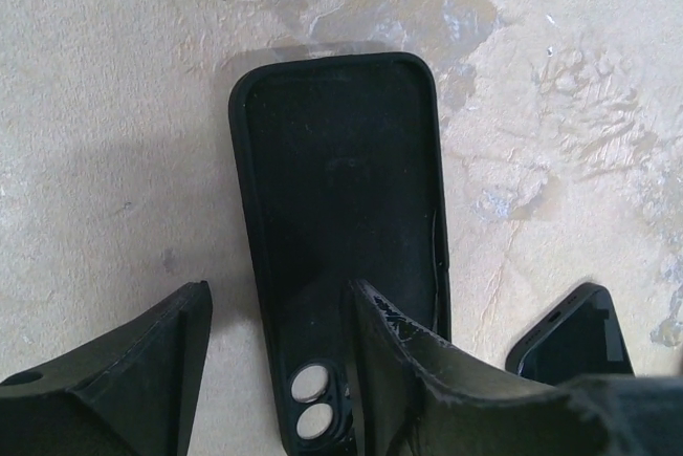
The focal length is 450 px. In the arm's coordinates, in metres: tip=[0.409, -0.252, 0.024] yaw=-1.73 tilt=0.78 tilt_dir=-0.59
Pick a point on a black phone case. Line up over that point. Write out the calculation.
Black phone case: at (331, 115)
Where the gripper would land: (267, 282)
Offset right in the image ≈ 0.022 m
Offset up in the image ≈ 0.057 m
Image right, in the arm's axes = (cos(yaw), sin(yaw)) = (cos(-1.73), sin(-1.73)) = (-0.159, -0.987)
Image up, in the arm's axes = (-sin(yaw), cos(yaw)) = (0.987, -0.159)
Move = offset right × image right + offset up × image up = 0.022 × (-0.159, -0.987) + 0.057 × (0.987, -0.159) = (0.053, -0.031) m
Target = tip + move = (0.409, -0.252) + (0.053, -0.031) = (0.462, -0.283) m
Distance to move = √(0.053² + (-0.031)²) = 0.061 m
Lined up already (within 0.02 m)? 0.061 ≥ 0.02, so no
